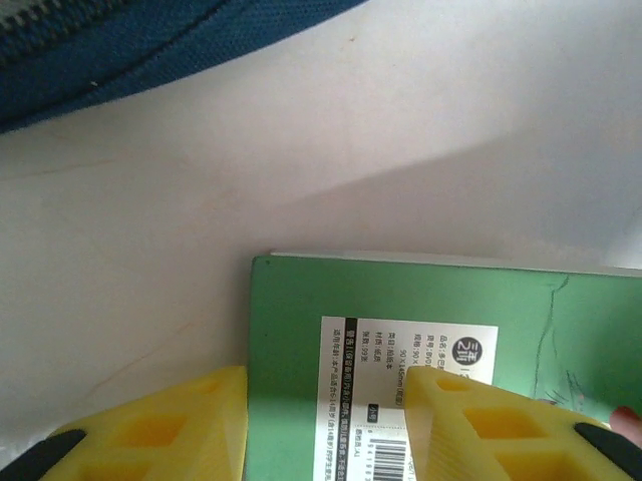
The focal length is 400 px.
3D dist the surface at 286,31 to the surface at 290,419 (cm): 8
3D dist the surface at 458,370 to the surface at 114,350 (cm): 8
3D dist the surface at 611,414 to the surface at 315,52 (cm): 12
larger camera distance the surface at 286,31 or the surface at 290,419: surface at 290,419
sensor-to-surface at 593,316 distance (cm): 10
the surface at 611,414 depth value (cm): 10
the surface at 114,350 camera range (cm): 9
